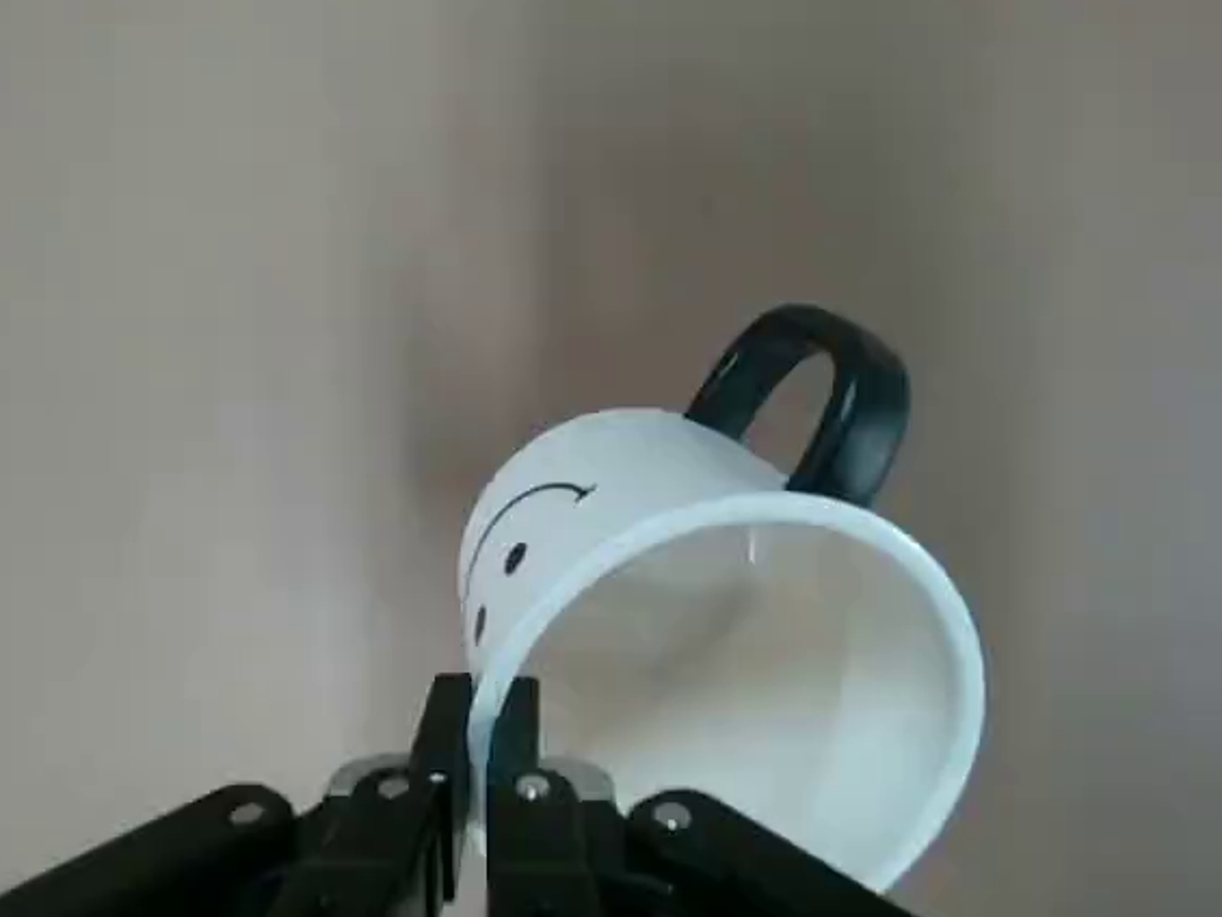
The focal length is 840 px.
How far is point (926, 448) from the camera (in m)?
0.283
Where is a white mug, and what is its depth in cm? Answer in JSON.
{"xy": [734, 634], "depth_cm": 20.9}
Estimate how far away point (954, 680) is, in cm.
15.8
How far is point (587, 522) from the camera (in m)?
0.144
